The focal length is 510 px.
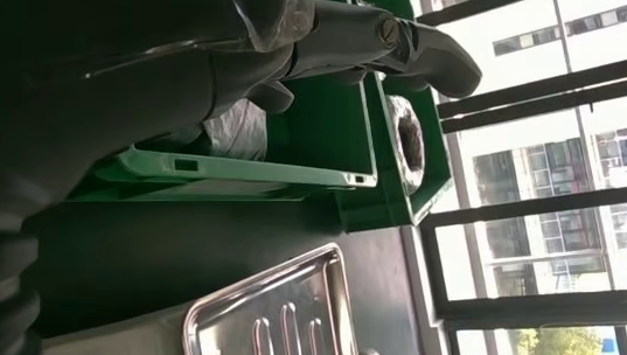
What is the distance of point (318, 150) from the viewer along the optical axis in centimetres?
65.0

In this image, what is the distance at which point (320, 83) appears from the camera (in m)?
0.65

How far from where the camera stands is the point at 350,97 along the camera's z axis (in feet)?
2.08

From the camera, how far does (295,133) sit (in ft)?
2.17
